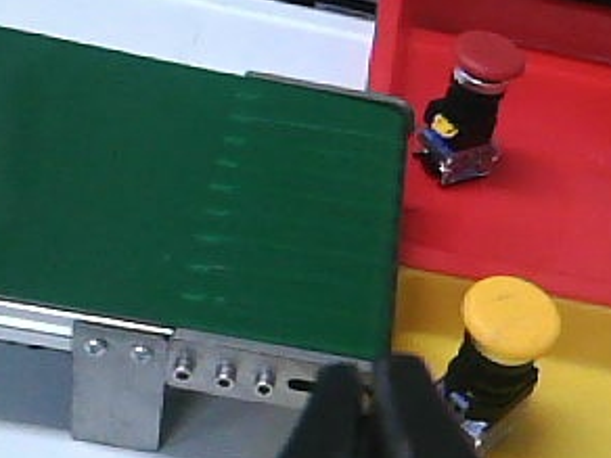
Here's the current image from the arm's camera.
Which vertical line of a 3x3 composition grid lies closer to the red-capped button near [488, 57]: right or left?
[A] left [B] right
B
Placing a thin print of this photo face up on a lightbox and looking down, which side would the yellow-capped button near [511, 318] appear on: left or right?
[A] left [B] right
B
